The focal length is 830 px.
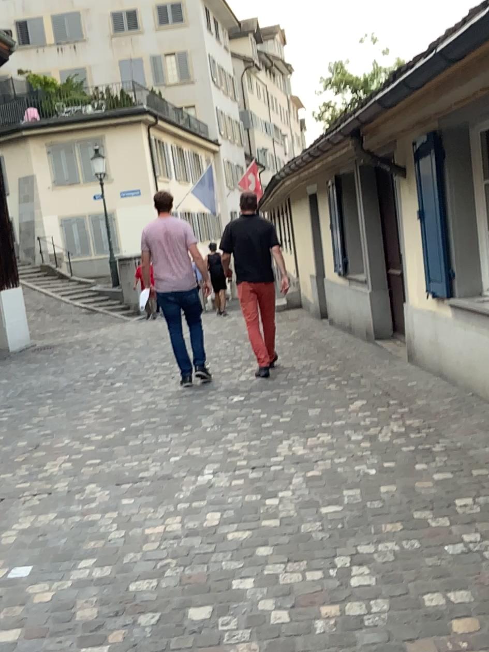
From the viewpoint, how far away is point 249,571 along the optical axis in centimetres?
334

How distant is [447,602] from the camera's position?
287 cm

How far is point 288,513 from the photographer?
3932mm

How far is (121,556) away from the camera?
3.67 m

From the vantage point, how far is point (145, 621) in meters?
3.03

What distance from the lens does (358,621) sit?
282 centimetres

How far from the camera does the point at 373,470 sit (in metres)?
4.41

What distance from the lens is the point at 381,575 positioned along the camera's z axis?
315 cm
